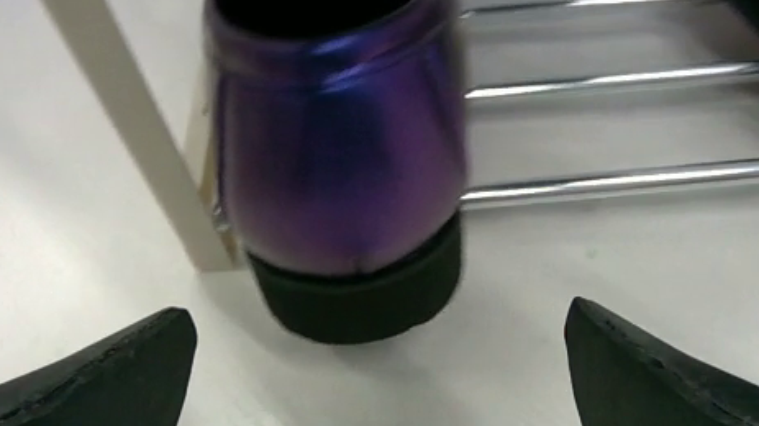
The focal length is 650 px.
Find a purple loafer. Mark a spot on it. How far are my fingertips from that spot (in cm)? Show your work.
Where the fingertips would meet: pixel (377, 321), depth ≈ 14.9 cm
Purple loafer: pixel (341, 151), depth ≈ 15.3 cm
Forward = object depth − fingertip depth = 15.3 − 14.9 = 0.4 cm
Right of the fingertips ≈ -0.8 cm
Down from the fingertips ≈ -3.9 cm
Distance = √(forward² + right² + down²) = √(0.4² + (-0.8)² + (-3.9)²) = 4.0 cm
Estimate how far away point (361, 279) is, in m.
0.180
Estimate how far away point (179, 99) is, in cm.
31.7
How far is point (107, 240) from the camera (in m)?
0.270
